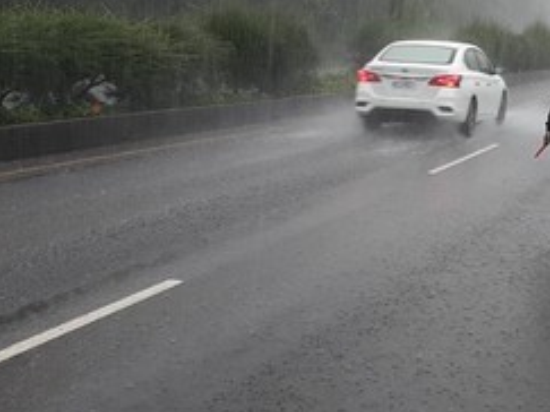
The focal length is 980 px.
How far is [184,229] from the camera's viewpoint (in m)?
8.30

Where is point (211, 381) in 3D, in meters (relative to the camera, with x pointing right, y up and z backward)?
(-0.29, -0.83, -4.77)

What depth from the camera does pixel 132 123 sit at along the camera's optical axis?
605 inches

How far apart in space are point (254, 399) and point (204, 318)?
1.30 m

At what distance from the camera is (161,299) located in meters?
6.15

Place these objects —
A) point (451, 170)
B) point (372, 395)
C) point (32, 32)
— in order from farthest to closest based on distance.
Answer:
point (32, 32) > point (451, 170) > point (372, 395)

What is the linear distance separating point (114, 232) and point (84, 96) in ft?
26.7

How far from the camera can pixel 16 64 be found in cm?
1394

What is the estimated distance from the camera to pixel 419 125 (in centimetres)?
1747

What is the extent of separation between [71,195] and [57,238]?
216 cm

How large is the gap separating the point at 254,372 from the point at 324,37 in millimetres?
46611

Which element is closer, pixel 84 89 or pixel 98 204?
pixel 98 204

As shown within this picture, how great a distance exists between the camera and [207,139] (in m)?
15.8

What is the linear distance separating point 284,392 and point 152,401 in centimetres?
58

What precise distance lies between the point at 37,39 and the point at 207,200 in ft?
19.1

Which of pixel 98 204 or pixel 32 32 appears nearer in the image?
pixel 98 204

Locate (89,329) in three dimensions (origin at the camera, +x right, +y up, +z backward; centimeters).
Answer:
(-98, -66, -557)

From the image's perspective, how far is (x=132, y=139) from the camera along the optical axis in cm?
1539

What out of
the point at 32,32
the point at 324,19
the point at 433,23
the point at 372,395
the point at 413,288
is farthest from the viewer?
the point at 324,19

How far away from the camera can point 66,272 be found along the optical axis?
6855 mm

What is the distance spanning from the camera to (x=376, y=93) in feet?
53.9

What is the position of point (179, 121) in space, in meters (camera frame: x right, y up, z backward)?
(-1.54, 1.42, -16.61)

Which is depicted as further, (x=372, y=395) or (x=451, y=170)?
(x=451, y=170)
